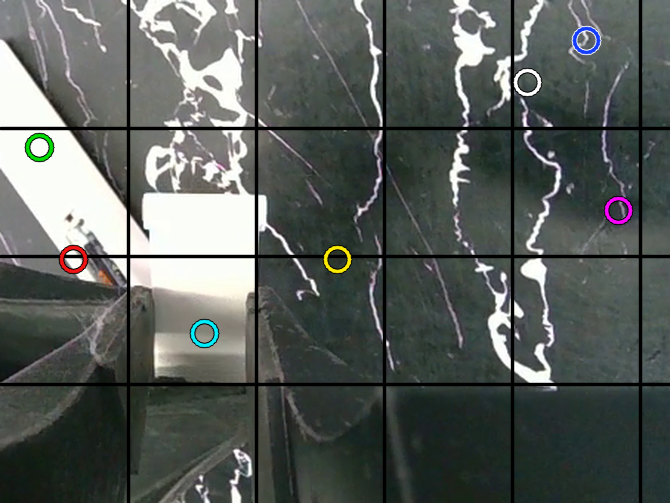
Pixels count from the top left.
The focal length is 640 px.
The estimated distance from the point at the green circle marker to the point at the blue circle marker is 212 millimeters.
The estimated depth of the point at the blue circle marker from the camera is 174 millimeters.
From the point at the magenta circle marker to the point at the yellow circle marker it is 92 millimeters.
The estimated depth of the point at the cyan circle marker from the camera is 152 millimeters.
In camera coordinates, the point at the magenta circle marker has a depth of 189 millimeters.
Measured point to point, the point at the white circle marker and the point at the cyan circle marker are 111 millimeters apart.
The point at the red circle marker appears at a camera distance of 280 millimeters.
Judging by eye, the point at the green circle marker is 262 millimeters from the camera.
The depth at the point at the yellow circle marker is 238 millimeters.
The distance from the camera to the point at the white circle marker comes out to 184 millimeters.
